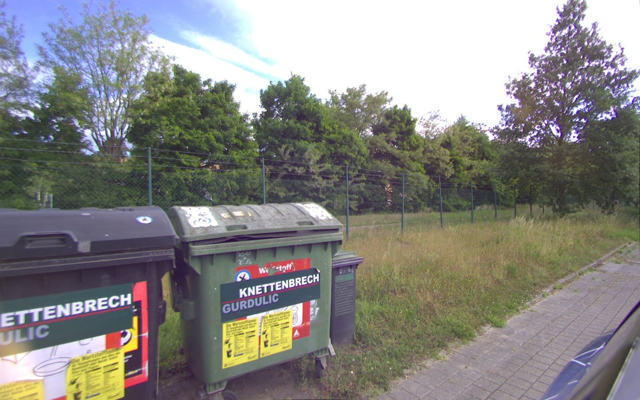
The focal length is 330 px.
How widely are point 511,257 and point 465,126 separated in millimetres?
42367

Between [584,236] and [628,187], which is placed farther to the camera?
[628,187]

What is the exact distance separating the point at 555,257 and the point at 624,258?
8.65 ft

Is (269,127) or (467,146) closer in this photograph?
(269,127)

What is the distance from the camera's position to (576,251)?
884cm

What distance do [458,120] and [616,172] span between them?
99.8ft

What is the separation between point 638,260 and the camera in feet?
27.9

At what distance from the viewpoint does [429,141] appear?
134ft

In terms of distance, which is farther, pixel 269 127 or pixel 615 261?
pixel 269 127

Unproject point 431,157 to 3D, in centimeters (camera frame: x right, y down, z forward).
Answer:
(1276, -406, 3639)

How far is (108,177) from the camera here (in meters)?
17.0

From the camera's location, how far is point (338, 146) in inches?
1048

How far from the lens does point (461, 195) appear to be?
46.3m

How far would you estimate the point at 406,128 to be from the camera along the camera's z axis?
106 ft

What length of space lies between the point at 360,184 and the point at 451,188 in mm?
15872

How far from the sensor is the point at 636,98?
56.9 feet

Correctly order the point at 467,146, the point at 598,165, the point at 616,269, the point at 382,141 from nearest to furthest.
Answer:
the point at 616,269
the point at 598,165
the point at 382,141
the point at 467,146

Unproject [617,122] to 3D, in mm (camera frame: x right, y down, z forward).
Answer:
(15892, -3740, 17402)

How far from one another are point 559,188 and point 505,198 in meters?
25.3

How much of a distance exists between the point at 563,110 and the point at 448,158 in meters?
16.8

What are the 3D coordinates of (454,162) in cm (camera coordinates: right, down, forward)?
(1460, -336, 3471)

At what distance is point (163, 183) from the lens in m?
18.1

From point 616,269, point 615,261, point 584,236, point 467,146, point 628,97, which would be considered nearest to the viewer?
point 616,269
